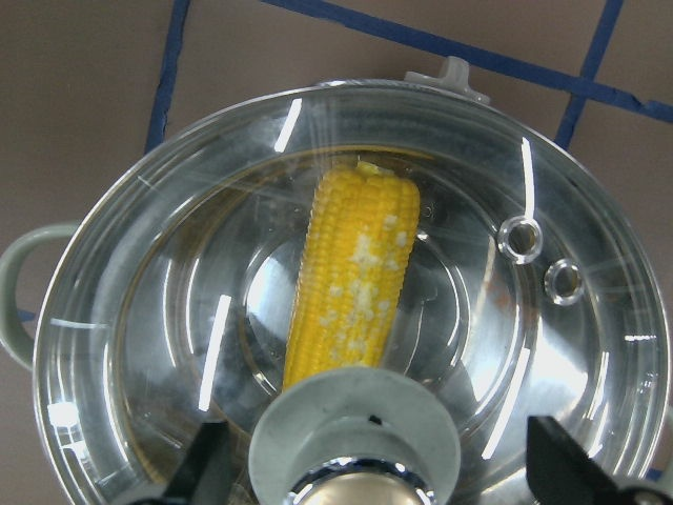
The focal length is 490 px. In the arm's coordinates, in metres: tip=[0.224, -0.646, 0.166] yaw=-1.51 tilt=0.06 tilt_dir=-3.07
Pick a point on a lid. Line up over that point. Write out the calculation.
Lid: pixel (529, 315)
Spot straight below the gripper: (374, 428)
Error right in the picture ≈ 0.087 m
Error up in the picture ≈ 0.008 m
Picture right, in the arm's axes = (cos(yaw), sin(yaw)) = (cos(-1.51), sin(-1.51)) = (0.061, -0.998)
Picture up, in the arm's axes = (-sin(yaw), cos(yaw)) = (0.998, 0.061)
Move = error right × picture right + error up × picture up = 0.087 × (0.061, -0.998) + 0.008 × (0.998, 0.061) = (0.013, -0.086) m
New position = tip + move = (0.224, -0.646) + (0.013, -0.086) = (0.237, -0.732) m
Length of the move = √(0.013² + (-0.086)²) = 0.087 m
Lined up before the move (within 0.02 m)? 0.087 ≥ 0.02, so no
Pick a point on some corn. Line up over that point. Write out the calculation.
Corn: pixel (363, 223)
Spot straight below the gripper: (374, 428)
Error right in the picture ≈ 0.001 m
Error up in the picture ≈ 0.060 m
Picture right, in the arm's axes = (cos(yaw), sin(yaw)) = (cos(-1.51), sin(-1.51)) = (0.061, -0.998)
Picture up, in the arm's axes = (-sin(yaw), cos(yaw)) = (0.998, 0.061)
Move = error right × picture right + error up × picture up = 0.001 × (0.061, -0.998) + 0.060 × (0.998, 0.061) = (0.060, 0.003) m
New position = tip + move = (0.224, -0.646) + (0.060, 0.003) = (0.284, -0.643) m
Length of the move = √(0.060² + 0.003²) = 0.060 m
Lined up before the move (within 0.02 m)? 0.060 ≥ 0.02, so no
